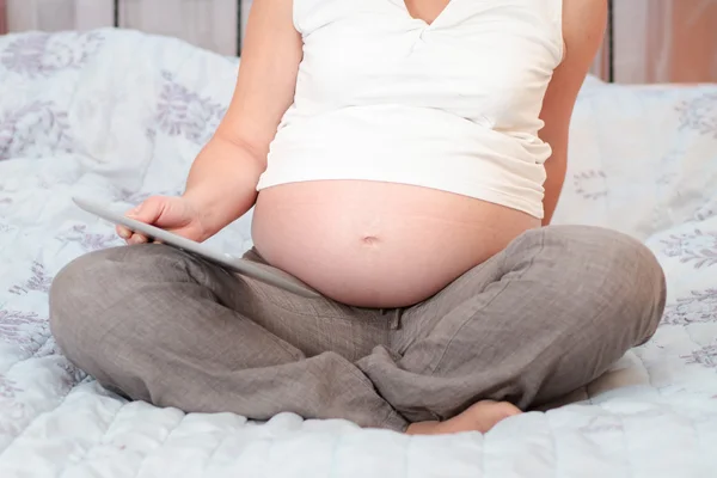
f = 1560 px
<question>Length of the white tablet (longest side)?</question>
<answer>0.25 m</answer>
